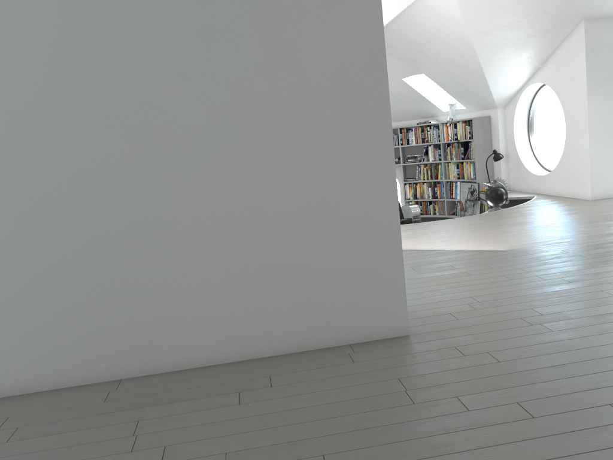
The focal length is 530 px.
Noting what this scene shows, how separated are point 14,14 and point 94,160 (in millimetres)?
807

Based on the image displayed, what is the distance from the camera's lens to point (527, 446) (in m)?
1.93

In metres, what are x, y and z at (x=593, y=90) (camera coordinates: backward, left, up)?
(-7.24, -3.91, 1.68)

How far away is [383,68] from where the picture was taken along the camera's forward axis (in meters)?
2.94

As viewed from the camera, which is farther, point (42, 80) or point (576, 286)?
point (576, 286)

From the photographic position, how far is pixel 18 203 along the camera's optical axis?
9.07 ft

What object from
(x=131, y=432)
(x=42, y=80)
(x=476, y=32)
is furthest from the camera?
(x=476, y=32)

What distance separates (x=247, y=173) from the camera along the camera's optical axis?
2.90 meters

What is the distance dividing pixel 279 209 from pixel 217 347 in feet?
2.78

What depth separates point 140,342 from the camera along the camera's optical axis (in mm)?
2926

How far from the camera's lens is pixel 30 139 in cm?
274

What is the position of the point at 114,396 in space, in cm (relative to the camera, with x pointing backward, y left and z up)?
(-272, 98, -94)

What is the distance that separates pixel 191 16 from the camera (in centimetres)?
277

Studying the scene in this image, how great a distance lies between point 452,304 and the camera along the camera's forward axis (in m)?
3.60

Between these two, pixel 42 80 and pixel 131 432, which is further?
pixel 42 80

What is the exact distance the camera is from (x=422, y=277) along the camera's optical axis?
4354 mm

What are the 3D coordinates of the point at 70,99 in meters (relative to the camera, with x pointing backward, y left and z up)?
(-2.74, 1.22, 0.59)

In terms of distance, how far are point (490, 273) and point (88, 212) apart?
3048 mm

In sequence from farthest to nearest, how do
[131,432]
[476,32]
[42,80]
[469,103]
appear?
[469,103] → [476,32] → [42,80] → [131,432]

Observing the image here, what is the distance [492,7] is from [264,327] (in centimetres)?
541

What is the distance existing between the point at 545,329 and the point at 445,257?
199 cm

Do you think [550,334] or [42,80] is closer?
[42,80]

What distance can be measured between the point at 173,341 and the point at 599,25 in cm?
708
